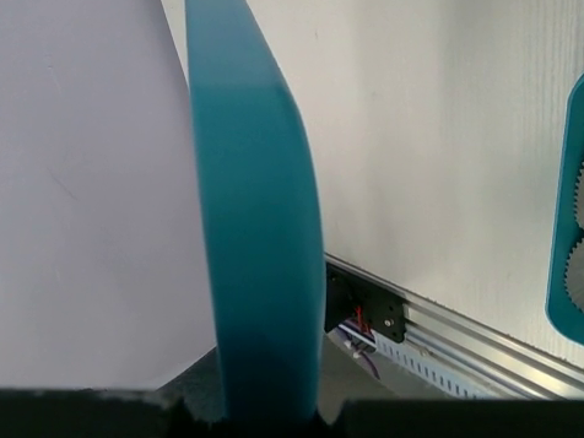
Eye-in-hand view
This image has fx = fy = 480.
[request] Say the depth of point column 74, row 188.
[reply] About 68.9 centimetres
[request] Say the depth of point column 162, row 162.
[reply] About 76.4 centimetres
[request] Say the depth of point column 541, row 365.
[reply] About 42.3 centimetres
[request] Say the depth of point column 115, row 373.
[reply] About 80.9 centimetres
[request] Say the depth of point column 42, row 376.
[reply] About 73.1 centimetres
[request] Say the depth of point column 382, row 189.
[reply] About 48.7 centimetres
